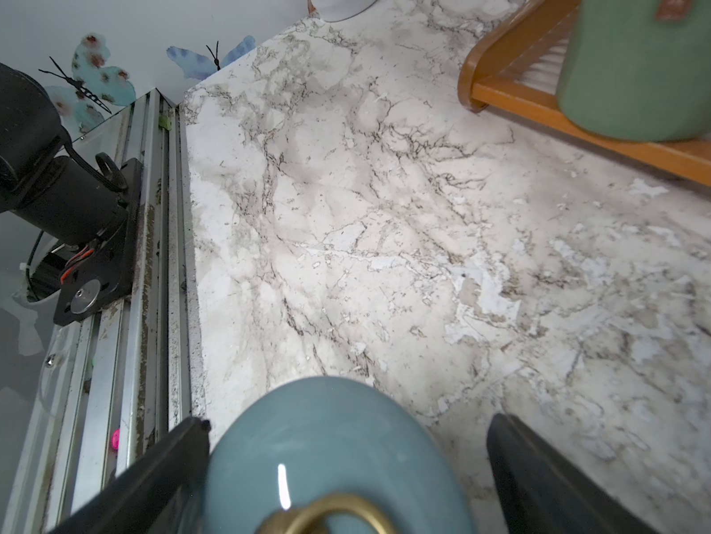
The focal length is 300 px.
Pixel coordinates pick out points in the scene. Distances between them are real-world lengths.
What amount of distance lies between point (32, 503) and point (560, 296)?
0.315m

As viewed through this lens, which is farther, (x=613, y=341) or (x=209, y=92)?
(x=209, y=92)

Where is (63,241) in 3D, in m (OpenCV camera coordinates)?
(-0.273, -0.022, 0.264)

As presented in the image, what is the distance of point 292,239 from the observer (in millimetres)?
222

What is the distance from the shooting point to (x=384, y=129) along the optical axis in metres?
0.252

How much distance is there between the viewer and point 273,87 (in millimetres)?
352

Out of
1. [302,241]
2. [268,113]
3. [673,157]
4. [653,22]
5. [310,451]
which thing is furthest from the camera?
[268,113]

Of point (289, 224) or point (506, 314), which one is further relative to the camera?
point (289, 224)

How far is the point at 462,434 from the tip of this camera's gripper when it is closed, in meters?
0.066

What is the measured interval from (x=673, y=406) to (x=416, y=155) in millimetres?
182

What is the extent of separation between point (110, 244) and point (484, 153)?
0.326m

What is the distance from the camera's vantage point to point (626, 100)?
0.139m

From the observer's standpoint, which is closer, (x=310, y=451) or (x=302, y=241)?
(x=310, y=451)

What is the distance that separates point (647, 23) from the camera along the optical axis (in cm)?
12.0

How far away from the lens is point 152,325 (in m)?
0.226

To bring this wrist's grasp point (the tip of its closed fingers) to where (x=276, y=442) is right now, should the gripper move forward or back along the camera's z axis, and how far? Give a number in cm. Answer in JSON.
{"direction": "back", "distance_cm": 2.6}

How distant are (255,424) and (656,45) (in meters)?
0.192

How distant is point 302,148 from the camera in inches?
10.80

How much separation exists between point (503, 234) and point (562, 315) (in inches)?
1.97

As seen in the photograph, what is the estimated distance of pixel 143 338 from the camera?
8.52 inches

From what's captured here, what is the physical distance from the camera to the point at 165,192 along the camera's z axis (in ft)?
1.078

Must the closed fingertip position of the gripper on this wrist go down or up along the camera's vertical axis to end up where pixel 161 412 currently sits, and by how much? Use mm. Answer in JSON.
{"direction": "down", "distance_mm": 40}

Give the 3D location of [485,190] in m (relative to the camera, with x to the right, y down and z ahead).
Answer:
(0.082, -0.045, 0.193)

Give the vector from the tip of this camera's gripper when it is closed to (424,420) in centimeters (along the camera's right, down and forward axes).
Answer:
(3.6, 1.6, 4.6)

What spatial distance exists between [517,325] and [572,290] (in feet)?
0.102

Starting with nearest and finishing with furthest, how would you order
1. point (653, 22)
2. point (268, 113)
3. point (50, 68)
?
point (653, 22) → point (268, 113) → point (50, 68)

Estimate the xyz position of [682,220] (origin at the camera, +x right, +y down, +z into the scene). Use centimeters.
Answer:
(15.7, -2.1, 15.1)
